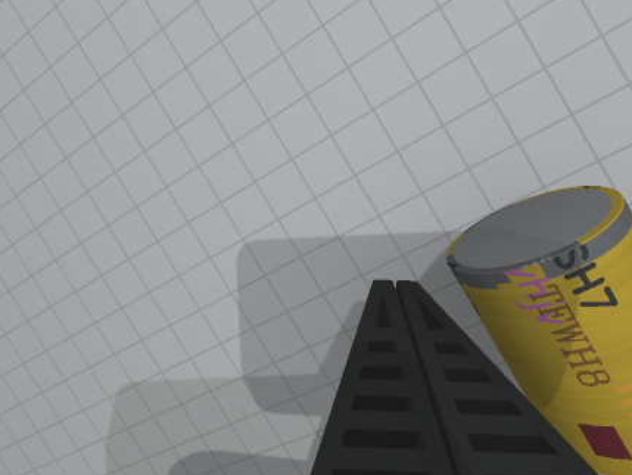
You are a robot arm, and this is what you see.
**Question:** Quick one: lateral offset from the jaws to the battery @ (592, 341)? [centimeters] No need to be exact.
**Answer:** right 3 centimeters

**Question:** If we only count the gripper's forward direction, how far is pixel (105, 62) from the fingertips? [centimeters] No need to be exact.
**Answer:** roughly 5 centimeters

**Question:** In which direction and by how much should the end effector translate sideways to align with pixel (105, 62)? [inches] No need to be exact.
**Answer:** left 3 inches

